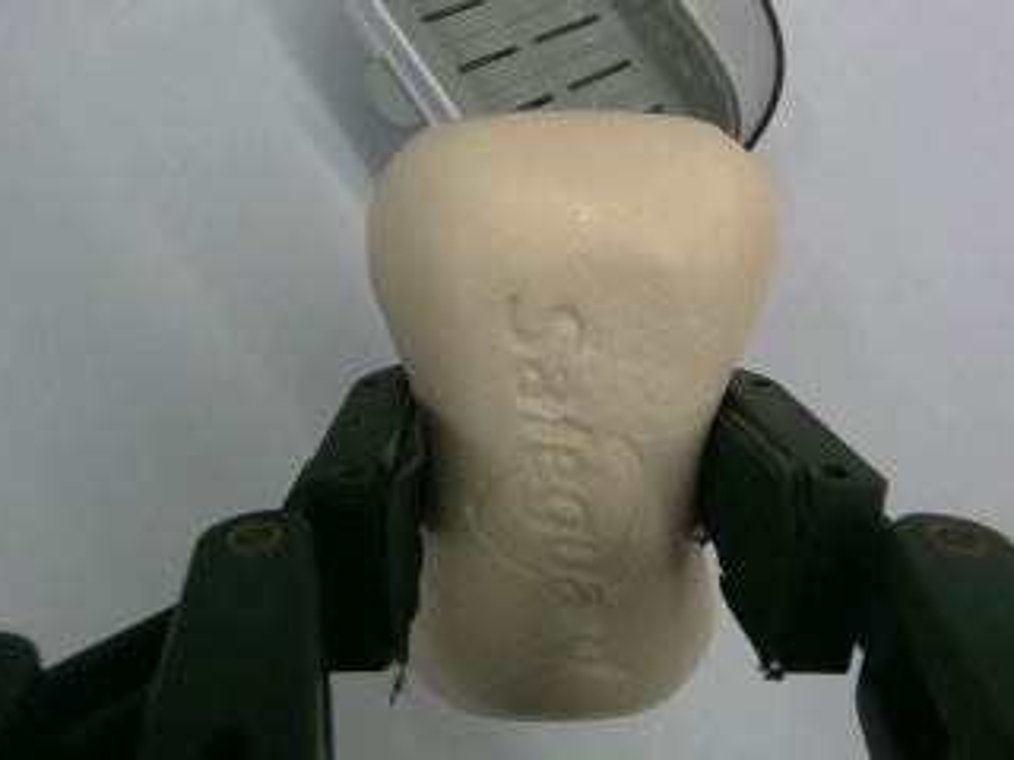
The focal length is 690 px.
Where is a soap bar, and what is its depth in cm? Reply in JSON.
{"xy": [571, 229], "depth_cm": 7.4}
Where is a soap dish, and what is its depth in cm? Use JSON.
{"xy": [473, 55], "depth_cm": 18.5}
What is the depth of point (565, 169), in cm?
7.6
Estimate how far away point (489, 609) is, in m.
0.090
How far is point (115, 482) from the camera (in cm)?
19.2
